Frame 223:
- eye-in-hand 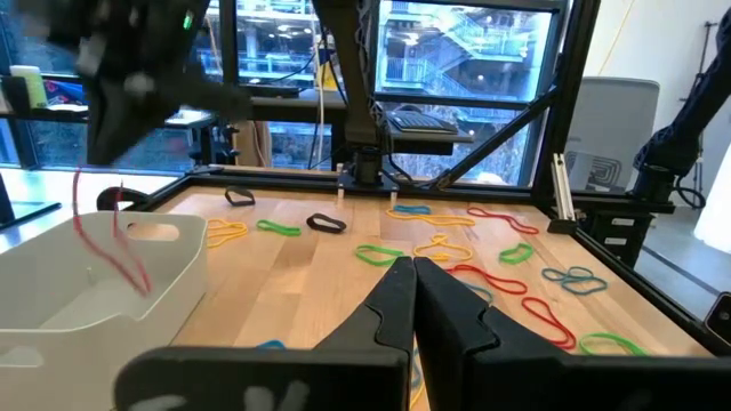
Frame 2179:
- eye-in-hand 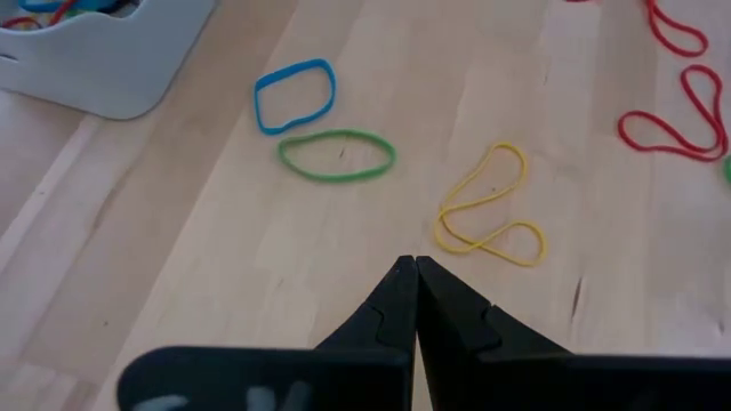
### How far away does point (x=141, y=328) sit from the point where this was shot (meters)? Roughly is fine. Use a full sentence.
Relative to the camera, point (x=141, y=328) sits at a depth of 0.2 m.

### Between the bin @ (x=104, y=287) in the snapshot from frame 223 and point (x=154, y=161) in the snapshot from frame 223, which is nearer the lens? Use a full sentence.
Of point (x=154, y=161) in the snapshot from frame 223 and the bin @ (x=104, y=287) in the snapshot from frame 223, the one in front from the camera's view is the bin @ (x=104, y=287) in the snapshot from frame 223.

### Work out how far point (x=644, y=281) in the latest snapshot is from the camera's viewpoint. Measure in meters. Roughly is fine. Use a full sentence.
In camera coordinates, point (x=644, y=281) in the latest snapshot has a depth of 0.2 m.

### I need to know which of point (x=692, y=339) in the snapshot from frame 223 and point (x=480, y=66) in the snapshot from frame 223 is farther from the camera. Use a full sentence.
Of point (x=692, y=339) in the snapshot from frame 223 and point (x=480, y=66) in the snapshot from frame 223, the one with the larger depth is point (x=480, y=66) in the snapshot from frame 223.

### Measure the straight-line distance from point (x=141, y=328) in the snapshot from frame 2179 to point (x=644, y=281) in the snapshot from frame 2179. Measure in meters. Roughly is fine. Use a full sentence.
Measured in 3D, the distance from point (x=141, y=328) in the snapshot from frame 2179 to point (x=644, y=281) in the snapshot from frame 2179 is 0.3 m.

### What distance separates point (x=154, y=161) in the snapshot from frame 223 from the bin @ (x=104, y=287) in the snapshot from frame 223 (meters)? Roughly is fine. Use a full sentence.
From point (x=154, y=161) in the snapshot from frame 223 to the bin @ (x=104, y=287) in the snapshot from frame 223 it is 2.8 m.

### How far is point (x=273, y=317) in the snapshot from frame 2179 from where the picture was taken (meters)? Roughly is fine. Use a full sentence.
The photo places point (x=273, y=317) in the snapshot from frame 2179 at a depth of 0.2 m.

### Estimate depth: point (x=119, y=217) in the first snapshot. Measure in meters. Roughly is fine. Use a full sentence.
From the lens, point (x=119, y=217) in the first snapshot is about 0.4 m away.

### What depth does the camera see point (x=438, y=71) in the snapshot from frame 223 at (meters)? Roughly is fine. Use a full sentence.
Seen from the camera, point (x=438, y=71) in the snapshot from frame 223 lies at a depth of 2.8 m.

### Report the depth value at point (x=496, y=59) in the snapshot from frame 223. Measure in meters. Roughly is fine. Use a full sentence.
The camera is separated from point (x=496, y=59) in the snapshot from frame 223 by 2.8 m.

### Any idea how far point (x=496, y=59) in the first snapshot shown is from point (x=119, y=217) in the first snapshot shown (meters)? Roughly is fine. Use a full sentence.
The vector from point (x=496, y=59) in the first snapshot shown to point (x=119, y=217) in the first snapshot shown has a length of 2.9 m.

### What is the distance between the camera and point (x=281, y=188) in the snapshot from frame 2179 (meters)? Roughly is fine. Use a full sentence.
The camera is separated from point (x=281, y=188) in the snapshot from frame 2179 by 0.2 m.

